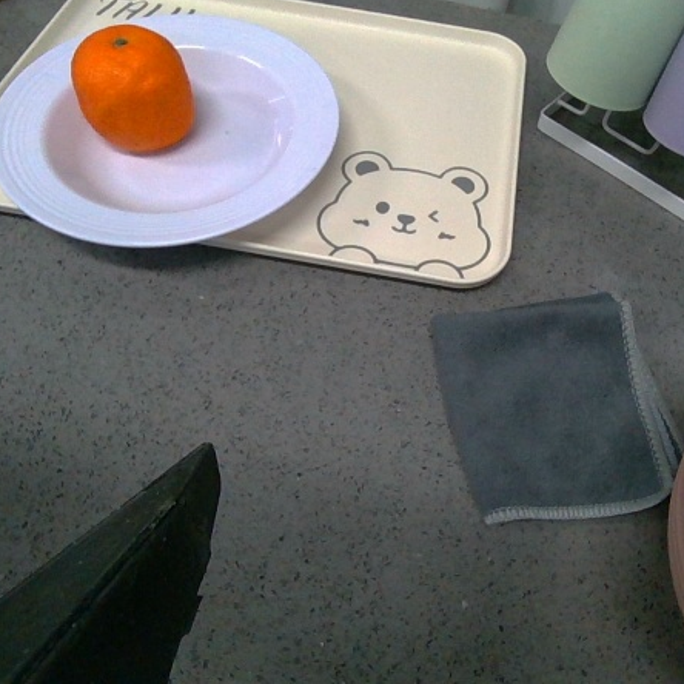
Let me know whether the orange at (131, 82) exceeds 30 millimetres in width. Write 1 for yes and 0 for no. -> 1
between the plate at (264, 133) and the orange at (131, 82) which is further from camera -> the plate
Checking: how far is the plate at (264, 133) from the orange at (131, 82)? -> 94 millimetres
